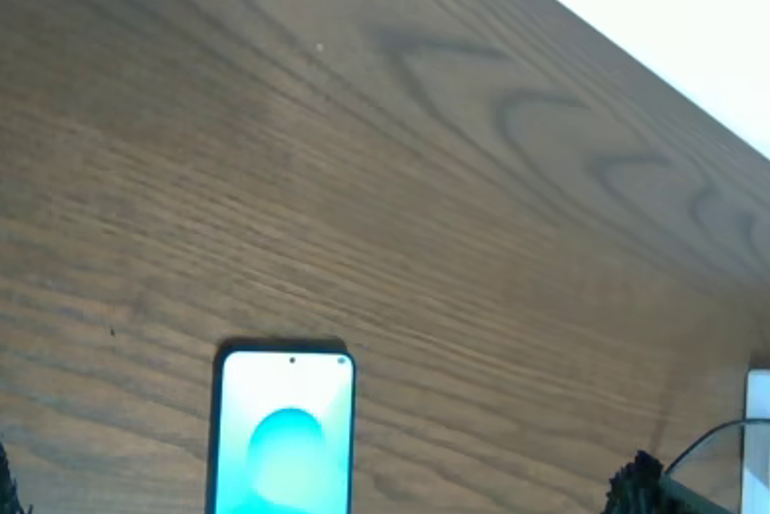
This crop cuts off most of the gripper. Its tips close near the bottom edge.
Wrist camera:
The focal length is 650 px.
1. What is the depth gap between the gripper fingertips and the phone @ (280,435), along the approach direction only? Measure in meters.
0.169 meters
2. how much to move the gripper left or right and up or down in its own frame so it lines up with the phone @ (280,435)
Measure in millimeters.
left by 14 millimeters; down by 130 millimeters
